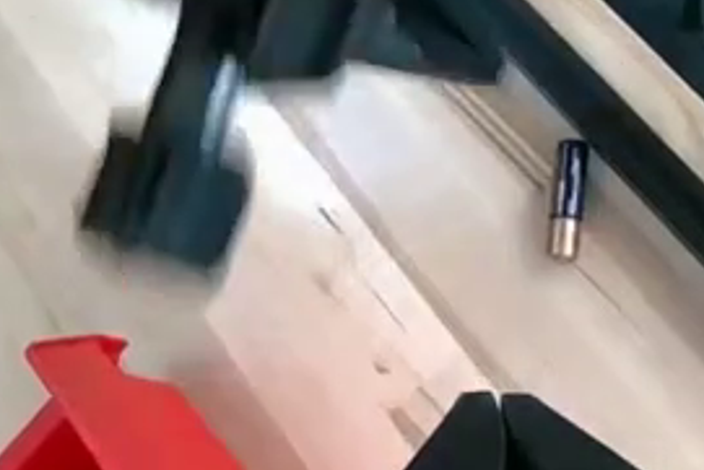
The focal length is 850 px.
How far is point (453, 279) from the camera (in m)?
0.364
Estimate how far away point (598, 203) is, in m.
0.350
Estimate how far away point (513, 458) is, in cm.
8.7
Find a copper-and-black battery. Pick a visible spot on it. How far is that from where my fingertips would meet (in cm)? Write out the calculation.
Where the fingertips would meet: pixel (512, 427), depth ≈ 10.9 cm
Copper-and-black battery: pixel (572, 151), depth ≈ 34.5 cm
Forward = object depth - fingertip depth = 34.5 - 10.9 = 23.6 cm
Right of the fingertips ≈ 4.8 cm
Down from the fingertips ≈ -7.2 cm
Distance = sqrt(forward^2 + right^2 + down^2) = sqrt(23.6^2 + 4.8^2 + (-7.2)^2) = 25.1 cm
